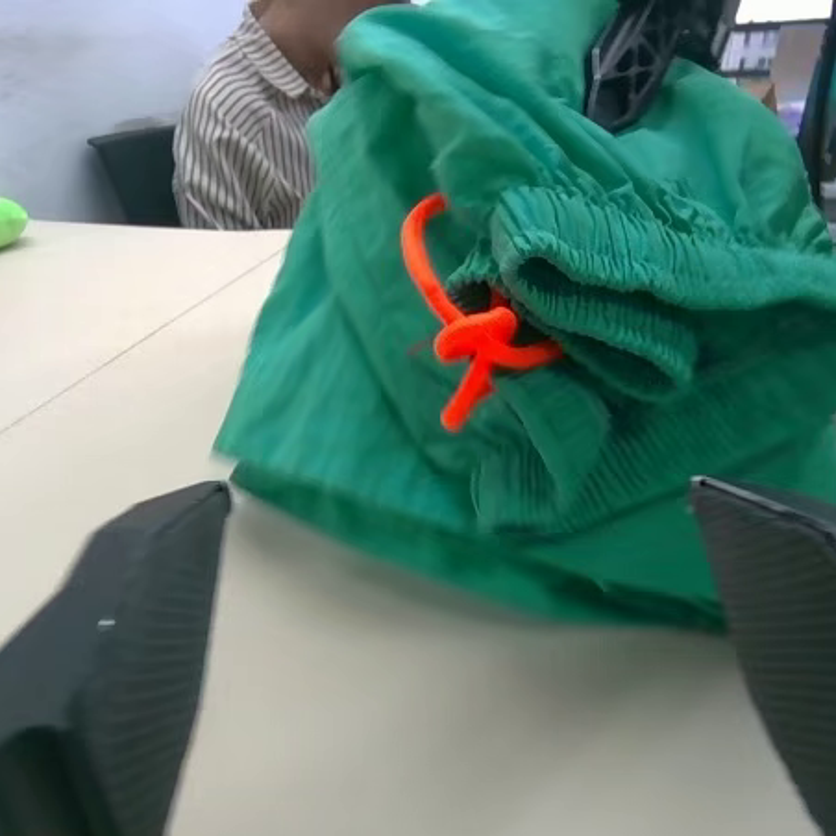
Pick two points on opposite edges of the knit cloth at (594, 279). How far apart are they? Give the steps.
Physical size ≈ 17.8 cm
Edge pixels: (479, 591), (675, 62)
Size in the image = √((675 − 479)² + (591 − 62)²) = 564 px
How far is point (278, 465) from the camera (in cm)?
23.4
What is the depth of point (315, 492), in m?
0.26
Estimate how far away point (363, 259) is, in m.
0.22
